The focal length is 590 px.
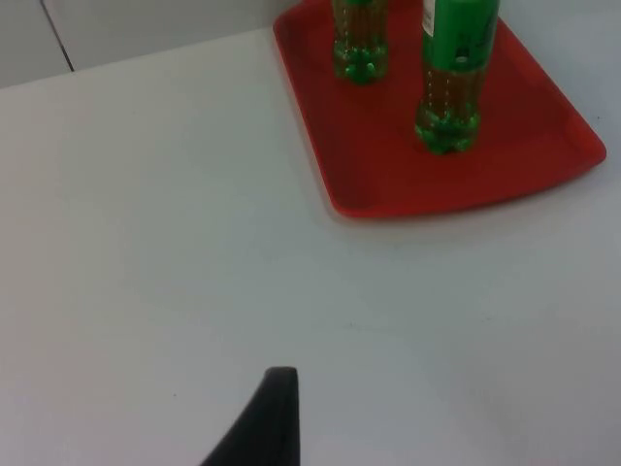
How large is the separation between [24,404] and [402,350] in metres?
0.28

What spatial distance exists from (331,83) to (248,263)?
0.842ft

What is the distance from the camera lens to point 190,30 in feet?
2.35

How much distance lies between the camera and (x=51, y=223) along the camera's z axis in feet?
1.81

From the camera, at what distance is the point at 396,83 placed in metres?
0.65

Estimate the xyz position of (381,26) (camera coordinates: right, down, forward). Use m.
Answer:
(0.070, -0.224, 0.619)

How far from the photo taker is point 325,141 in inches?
23.48

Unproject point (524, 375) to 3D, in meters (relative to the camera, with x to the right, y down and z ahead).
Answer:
(0.149, 0.093, 0.425)

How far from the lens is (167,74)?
0.69m

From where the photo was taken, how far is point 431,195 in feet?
1.77

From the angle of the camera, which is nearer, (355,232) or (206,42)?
(355,232)

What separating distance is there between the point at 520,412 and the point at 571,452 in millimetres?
38

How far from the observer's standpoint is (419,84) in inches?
25.41

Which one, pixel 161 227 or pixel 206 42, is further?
pixel 206 42

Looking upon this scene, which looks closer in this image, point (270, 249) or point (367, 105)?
point (270, 249)

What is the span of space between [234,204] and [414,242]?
170 millimetres

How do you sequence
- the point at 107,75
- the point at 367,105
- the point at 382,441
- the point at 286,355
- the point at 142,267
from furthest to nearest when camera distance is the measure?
1. the point at 107,75
2. the point at 367,105
3. the point at 142,267
4. the point at 286,355
5. the point at 382,441

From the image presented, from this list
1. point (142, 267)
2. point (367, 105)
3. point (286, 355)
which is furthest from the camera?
point (367, 105)

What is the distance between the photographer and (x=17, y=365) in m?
0.46

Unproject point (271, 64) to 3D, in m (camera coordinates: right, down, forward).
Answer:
(-0.050, -0.208, 0.693)

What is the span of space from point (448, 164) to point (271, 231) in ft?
0.59

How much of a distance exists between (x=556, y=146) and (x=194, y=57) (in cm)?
41.9

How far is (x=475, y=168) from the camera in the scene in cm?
55.7
